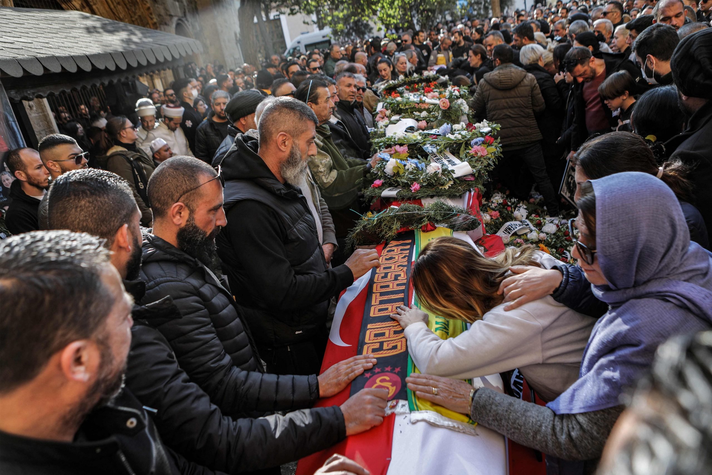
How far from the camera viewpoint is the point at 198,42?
11.8 metres

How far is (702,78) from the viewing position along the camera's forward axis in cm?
249

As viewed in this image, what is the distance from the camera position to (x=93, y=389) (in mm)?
1108

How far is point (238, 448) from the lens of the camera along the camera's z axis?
166 cm

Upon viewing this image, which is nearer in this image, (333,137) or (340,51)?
(333,137)

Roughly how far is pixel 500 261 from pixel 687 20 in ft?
19.7

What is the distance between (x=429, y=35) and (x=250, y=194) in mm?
19795

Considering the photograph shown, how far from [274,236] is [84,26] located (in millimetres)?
7741

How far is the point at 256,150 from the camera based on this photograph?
2912 millimetres

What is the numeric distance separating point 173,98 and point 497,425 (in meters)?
10.7

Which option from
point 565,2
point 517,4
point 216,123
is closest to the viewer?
point 216,123

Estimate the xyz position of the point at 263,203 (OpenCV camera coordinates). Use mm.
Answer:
(-531, -197, 2527)

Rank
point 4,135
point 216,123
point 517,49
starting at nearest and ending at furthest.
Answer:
1. point 4,135
2. point 216,123
3. point 517,49

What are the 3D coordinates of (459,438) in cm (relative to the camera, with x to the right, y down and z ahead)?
(40, 77, 169)

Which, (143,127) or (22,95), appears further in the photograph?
(143,127)

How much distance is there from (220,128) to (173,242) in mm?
5062

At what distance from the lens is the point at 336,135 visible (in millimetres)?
5000

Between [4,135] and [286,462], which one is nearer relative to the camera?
[286,462]

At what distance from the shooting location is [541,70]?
6.37 metres

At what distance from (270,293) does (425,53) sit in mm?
13308

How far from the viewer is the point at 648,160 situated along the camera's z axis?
7.15 feet

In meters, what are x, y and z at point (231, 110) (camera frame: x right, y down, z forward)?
(-1.27, -1.29, 4.47)

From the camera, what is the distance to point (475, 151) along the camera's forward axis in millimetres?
4195
